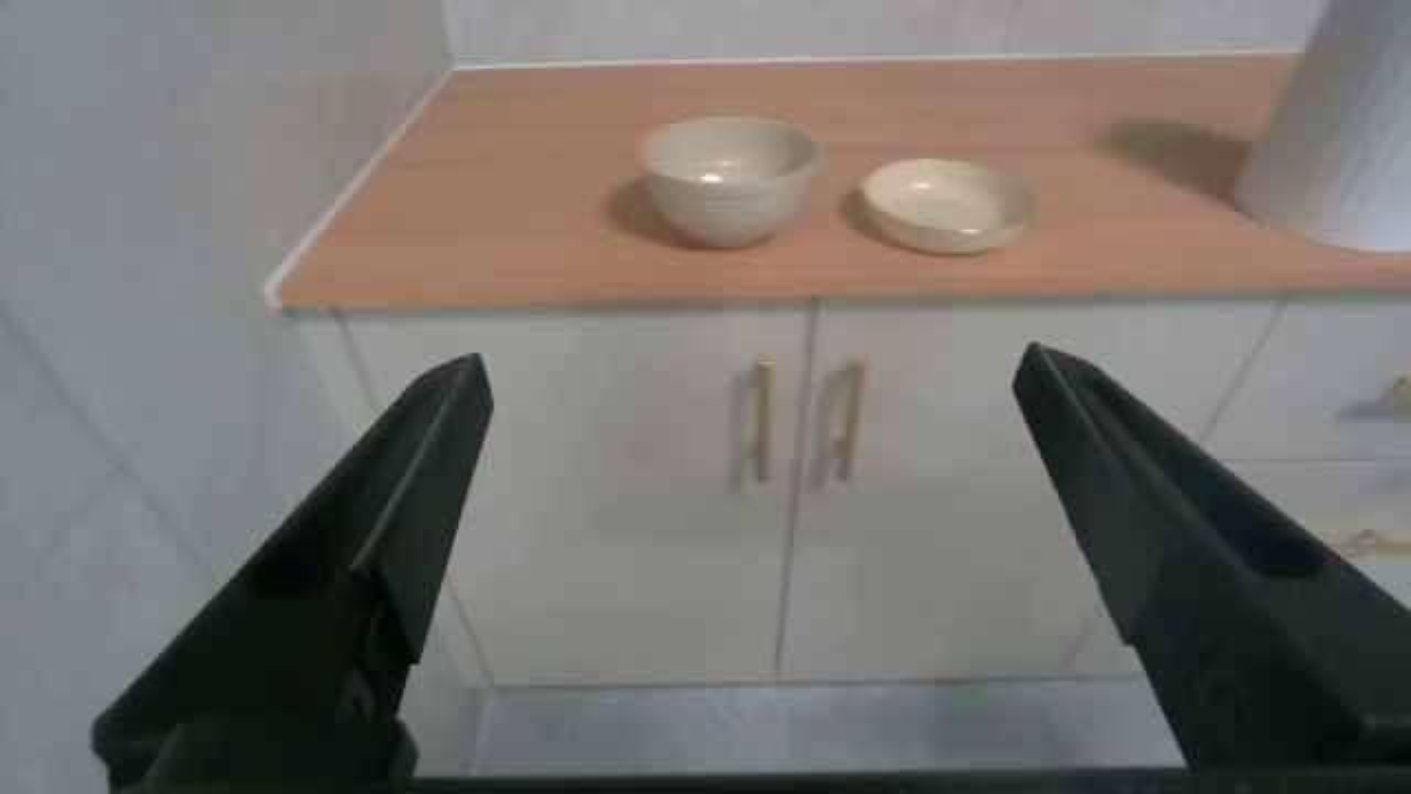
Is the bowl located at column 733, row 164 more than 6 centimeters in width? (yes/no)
Yes

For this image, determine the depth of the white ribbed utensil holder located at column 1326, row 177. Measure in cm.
56.8 centimeters or so.

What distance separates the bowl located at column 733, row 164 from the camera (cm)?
Roughly 63.8 centimeters from the viewpoint.

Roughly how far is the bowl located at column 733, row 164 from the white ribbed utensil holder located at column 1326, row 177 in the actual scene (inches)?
Looks like 18.8 inches.

